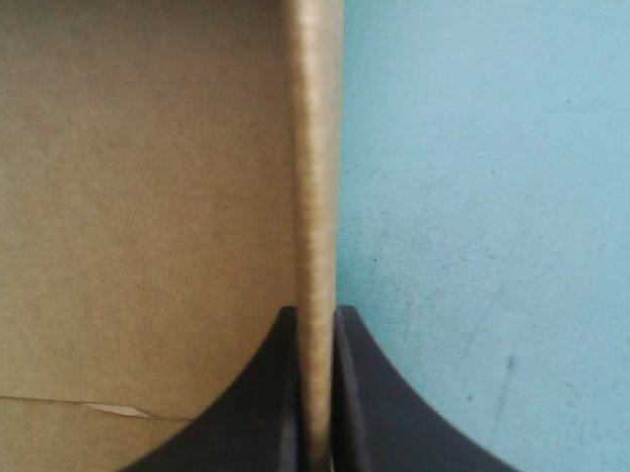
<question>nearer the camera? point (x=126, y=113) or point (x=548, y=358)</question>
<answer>Point (x=126, y=113).</answer>
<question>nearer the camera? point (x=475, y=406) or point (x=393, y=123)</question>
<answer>Point (x=475, y=406).</answer>
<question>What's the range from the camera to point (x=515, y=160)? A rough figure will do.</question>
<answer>Approx. 40 centimetres.</answer>
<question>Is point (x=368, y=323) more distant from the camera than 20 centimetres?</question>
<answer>Yes.</answer>
